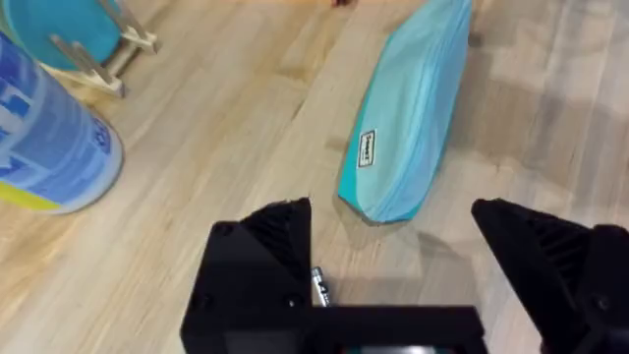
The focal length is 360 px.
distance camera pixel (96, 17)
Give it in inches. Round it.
15 inches.
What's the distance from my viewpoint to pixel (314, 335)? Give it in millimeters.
93 millimeters.
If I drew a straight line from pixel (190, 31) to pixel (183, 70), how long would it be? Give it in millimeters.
57 millimeters.
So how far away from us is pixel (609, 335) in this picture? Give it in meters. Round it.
0.10 meters.
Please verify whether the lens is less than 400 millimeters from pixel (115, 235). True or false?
True.
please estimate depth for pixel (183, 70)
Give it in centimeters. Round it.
41 centimeters.
